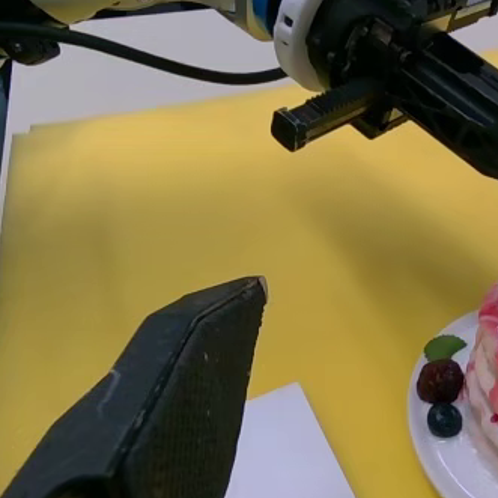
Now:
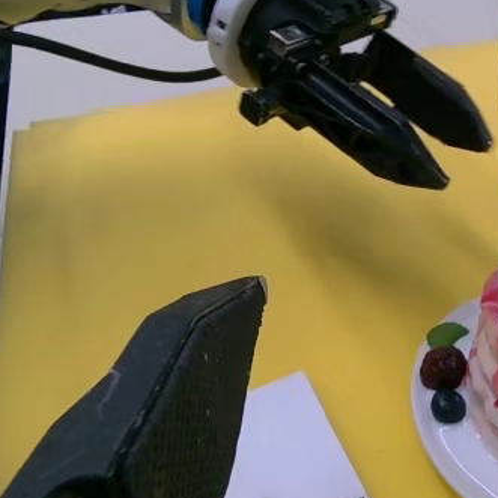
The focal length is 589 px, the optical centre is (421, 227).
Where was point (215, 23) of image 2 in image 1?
moved
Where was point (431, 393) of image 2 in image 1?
[427, 406]
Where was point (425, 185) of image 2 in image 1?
moved
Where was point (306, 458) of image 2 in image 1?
[300, 470]
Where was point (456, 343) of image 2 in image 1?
[454, 356]
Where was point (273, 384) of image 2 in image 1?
[268, 395]
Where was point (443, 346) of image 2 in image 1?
[440, 359]
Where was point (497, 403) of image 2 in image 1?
[493, 418]
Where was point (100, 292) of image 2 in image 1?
[96, 299]
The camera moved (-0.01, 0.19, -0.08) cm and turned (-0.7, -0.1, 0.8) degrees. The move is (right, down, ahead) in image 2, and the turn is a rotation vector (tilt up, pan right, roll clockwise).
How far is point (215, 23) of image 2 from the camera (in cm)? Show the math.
Match in image 1: it moved, so can't triangulate
Depth ≈ 25.1 cm
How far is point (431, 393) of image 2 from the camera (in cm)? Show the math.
Match in image 1: (427, 406)
Lens distortion: small
Without the rotation = (427, 406) rotated by (0.7, 0.1, -0.8) degrees = (430, 398)
Parallax in y = 398 − 393 = 5 px, too small to triangulate
Depth ≈ 24.7 cm
